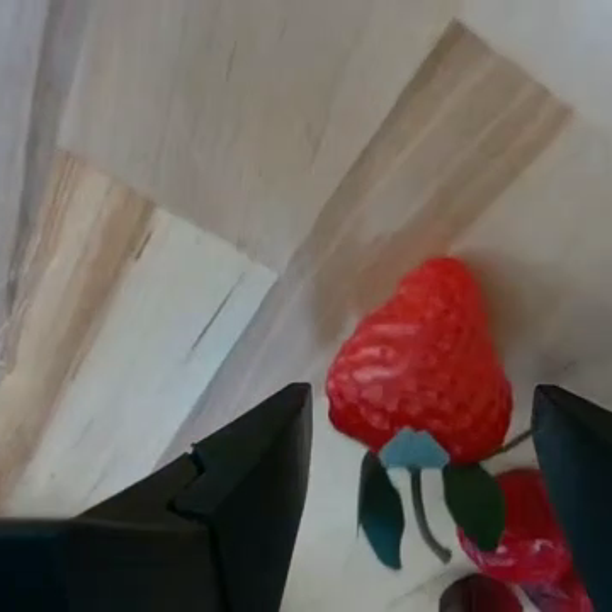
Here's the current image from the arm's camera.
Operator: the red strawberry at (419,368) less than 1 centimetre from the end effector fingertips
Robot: No
